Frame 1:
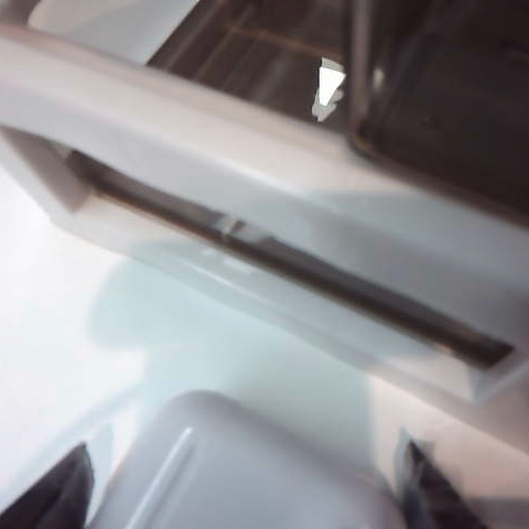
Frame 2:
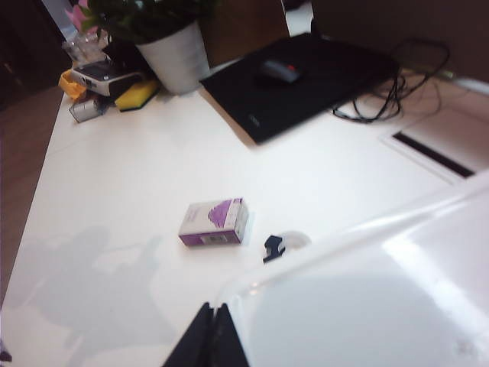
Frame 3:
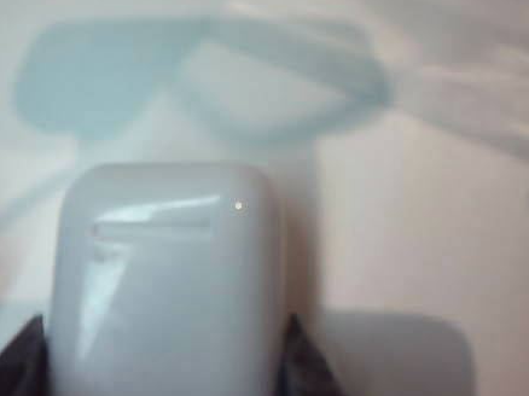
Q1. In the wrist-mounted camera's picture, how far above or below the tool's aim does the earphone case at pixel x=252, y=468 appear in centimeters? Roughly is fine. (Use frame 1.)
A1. 1 centimeter down

